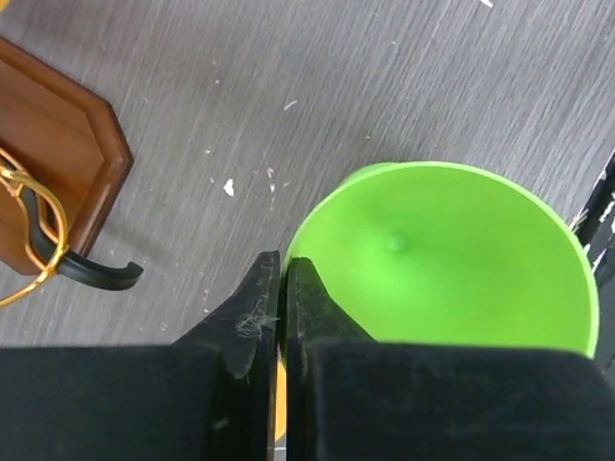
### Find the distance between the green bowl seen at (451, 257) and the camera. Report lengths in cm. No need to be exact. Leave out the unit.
17

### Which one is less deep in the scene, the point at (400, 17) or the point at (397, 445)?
point at (397, 445)

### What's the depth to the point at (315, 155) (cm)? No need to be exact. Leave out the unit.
30

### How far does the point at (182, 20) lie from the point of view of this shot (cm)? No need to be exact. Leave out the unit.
31

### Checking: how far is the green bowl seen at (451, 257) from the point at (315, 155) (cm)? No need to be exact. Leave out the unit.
15

